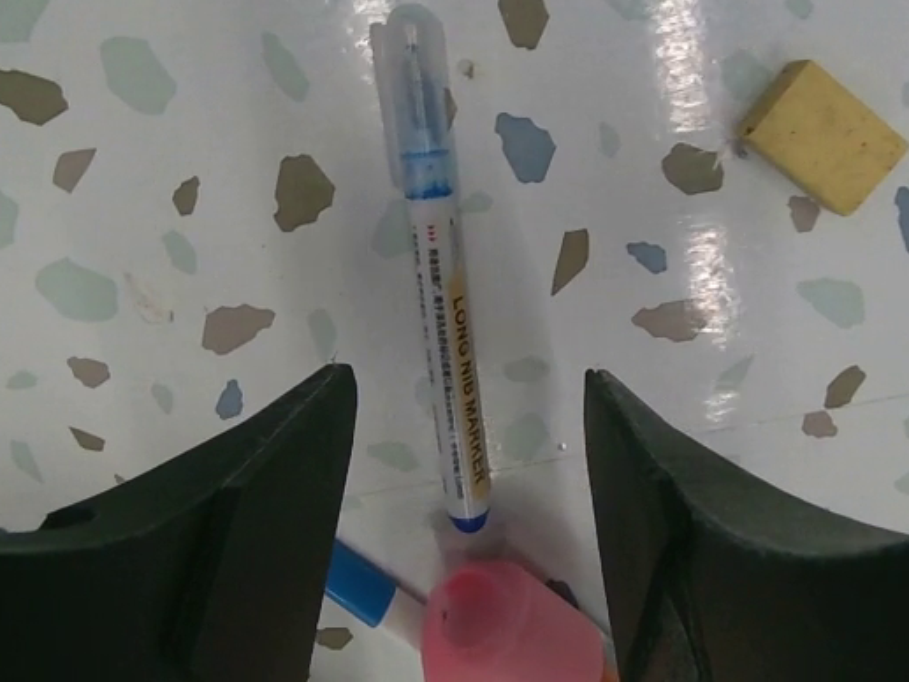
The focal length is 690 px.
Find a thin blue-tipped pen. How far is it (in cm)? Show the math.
Location: (435, 297)
Endpoints: (405, 22), (469, 532)
Size in the image = sqrt((469 - 405)^2 + (532 - 22)^2) = 514 px
Actual size ≈ 13.2 cm
Depth = focal length * actual size / size in the image = 690 * 13.2 / 514 = 17.7 cm
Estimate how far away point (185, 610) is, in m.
0.066
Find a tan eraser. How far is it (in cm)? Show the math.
Location: (825, 136)
Endpoints: (765, 91), (877, 186)
Size in the image = sqrt((877 - 765)^2 + (186 - 91)^2) = 147 px
Actual size ≈ 3.4 cm
Depth = focal length * actual size / size in the image = 690 * 3.4 / 147 = 16.0 cm
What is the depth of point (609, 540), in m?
0.112
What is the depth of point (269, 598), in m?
0.090
